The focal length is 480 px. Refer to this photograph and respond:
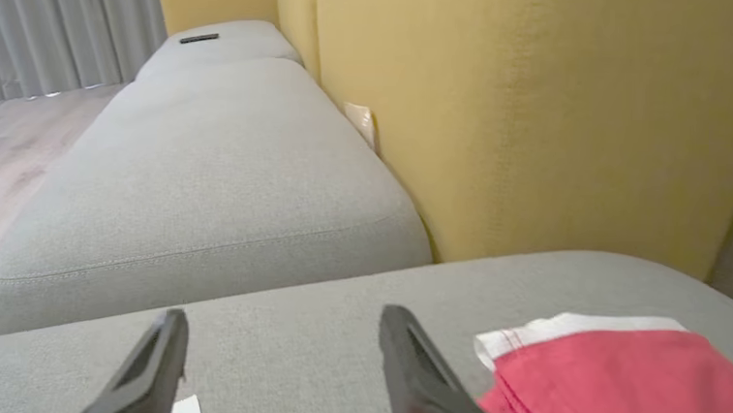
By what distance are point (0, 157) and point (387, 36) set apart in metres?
2.078

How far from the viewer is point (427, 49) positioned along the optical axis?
0.617m

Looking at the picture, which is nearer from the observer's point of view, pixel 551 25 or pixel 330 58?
pixel 551 25

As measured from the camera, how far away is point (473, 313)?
353 mm

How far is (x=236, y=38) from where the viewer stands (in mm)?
1894

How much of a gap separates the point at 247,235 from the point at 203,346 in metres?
0.236

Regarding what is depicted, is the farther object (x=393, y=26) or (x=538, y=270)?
(x=393, y=26)

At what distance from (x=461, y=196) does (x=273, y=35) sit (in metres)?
1.625

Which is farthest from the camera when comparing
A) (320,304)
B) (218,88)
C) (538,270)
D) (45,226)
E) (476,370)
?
(218,88)

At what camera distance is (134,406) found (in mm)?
70

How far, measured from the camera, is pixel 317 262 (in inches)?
21.57

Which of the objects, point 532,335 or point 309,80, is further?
point 309,80

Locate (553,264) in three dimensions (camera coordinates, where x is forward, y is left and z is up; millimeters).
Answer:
(437, -156, -51)

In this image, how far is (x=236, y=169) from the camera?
0.651 meters

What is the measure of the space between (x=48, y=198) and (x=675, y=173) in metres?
0.746

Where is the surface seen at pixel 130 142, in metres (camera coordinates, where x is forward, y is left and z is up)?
(0.770, 0.393, 0.112)

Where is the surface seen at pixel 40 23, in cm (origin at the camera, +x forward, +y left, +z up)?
(306.7, 218.1, 125.4)

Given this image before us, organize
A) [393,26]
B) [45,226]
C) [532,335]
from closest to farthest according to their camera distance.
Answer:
[532,335]
[45,226]
[393,26]

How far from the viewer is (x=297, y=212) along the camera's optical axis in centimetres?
56.8

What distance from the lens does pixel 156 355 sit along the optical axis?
82 millimetres

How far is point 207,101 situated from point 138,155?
29.6 centimetres

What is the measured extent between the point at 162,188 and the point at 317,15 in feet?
3.367

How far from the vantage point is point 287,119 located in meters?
0.856
